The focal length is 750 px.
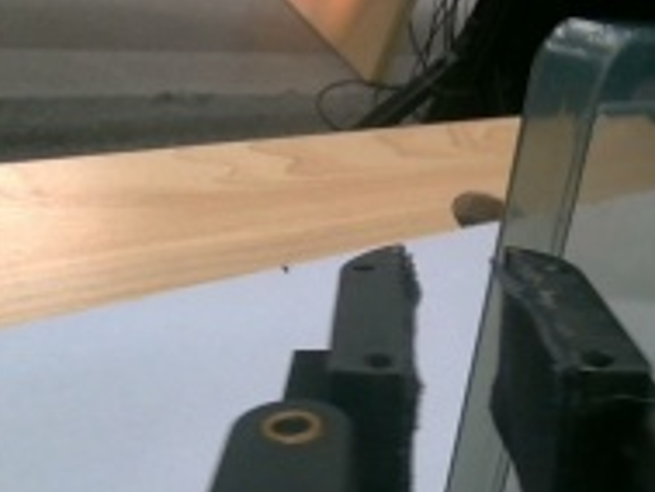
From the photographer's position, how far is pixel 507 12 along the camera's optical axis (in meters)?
1.42

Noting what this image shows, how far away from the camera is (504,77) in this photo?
4.830 feet

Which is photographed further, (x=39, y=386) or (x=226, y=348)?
(x=226, y=348)

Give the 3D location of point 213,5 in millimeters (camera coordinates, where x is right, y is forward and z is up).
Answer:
(-294, 2041, 626)

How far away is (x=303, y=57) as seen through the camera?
1.98 m

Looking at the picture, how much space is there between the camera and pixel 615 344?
80 millimetres

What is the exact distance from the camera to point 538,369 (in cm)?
8.4

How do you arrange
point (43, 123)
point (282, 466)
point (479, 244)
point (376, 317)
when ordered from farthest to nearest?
point (43, 123), point (479, 244), point (376, 317), point (282, 466)

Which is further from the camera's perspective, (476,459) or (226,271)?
(226,271)

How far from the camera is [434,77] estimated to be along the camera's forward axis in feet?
5.01

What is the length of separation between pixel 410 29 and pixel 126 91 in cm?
73.5

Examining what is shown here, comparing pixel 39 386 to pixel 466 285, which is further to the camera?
pixel 466 285

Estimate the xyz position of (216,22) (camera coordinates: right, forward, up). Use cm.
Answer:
(-27.7, 198.1, 56.5)

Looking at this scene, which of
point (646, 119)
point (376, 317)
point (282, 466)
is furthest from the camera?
point (646, 119)

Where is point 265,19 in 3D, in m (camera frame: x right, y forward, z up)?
(-0.162, 2.074, 0.603)

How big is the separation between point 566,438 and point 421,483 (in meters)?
0.17

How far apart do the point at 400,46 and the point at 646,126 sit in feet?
6.11

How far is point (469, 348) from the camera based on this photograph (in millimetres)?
286

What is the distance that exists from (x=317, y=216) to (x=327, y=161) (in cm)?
4.8

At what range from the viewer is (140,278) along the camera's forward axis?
0.29 m

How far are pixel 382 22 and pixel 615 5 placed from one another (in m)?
0.70

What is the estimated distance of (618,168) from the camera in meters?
0.13

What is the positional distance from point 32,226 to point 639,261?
227mm
